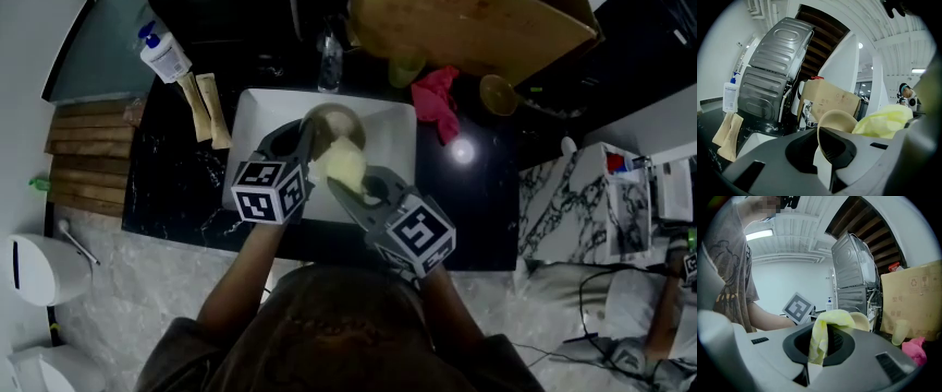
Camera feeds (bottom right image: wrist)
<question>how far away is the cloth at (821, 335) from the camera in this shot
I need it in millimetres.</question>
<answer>Approximately 68 millimetres.</answer>
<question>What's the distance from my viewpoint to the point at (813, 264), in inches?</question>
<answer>It's about 92.4 inches away.</answer>
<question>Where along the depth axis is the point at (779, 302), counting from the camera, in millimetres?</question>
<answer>I'd say 1825 millimetres.</answer>
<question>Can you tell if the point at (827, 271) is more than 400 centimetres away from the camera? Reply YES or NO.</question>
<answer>NO</answer>
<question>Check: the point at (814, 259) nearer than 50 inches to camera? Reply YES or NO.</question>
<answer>NO</answer>
